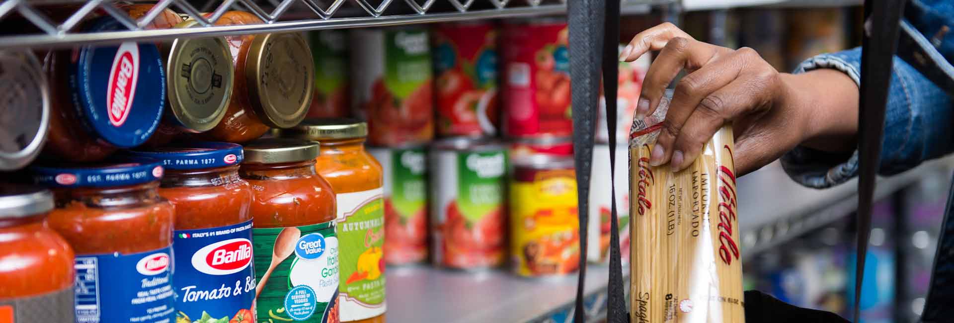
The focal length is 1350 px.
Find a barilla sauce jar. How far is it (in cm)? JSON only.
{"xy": [104, 97], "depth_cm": 73.2}
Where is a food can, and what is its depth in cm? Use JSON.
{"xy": [467, 203], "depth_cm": 124.0}
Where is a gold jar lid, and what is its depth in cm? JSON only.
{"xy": [198, 80], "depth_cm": 79.7}
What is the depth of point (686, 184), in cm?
76.2
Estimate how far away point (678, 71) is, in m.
0.785
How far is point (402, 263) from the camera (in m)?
1.282
